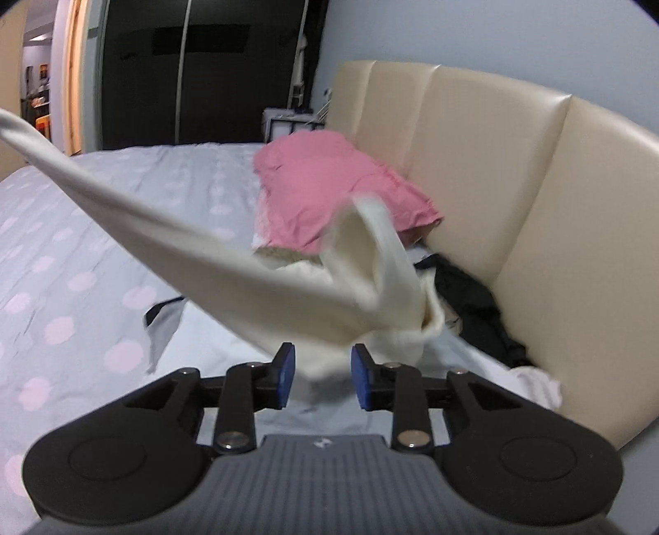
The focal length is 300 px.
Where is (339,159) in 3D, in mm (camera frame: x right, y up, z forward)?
(45, 352, 837)

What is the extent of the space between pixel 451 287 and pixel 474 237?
129 mm

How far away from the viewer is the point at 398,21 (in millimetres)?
968

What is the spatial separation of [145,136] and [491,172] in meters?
2.33

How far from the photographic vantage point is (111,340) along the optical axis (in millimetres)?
434

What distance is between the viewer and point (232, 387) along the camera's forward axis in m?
0.08

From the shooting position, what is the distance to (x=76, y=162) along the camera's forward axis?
106.8 centimetres

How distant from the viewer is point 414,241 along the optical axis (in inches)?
32.90

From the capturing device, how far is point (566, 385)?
0.41 m

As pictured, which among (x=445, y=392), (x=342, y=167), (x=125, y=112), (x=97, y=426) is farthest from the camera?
(x=125, y=112)

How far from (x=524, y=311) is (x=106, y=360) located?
758mm

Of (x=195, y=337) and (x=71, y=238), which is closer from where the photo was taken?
(x=195, y=337)

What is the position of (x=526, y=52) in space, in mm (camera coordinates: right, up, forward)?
(504, 571, 483)

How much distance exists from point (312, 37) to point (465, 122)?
74.23 inches

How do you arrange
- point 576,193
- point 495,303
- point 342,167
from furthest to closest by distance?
point 342,167 > point 495,303 > point 576,193

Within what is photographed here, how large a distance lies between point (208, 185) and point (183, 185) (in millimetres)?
91

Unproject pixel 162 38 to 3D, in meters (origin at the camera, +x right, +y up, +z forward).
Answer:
(-1.146, 1.737, 1.464)

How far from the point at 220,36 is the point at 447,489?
2473 millimetres

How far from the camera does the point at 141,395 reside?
7.0cm

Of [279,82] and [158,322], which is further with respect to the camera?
[279,82]

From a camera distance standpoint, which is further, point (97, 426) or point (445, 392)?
point (445, 392)

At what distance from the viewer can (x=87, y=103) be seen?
59.57 inches

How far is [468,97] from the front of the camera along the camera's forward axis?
59.6 centimetres
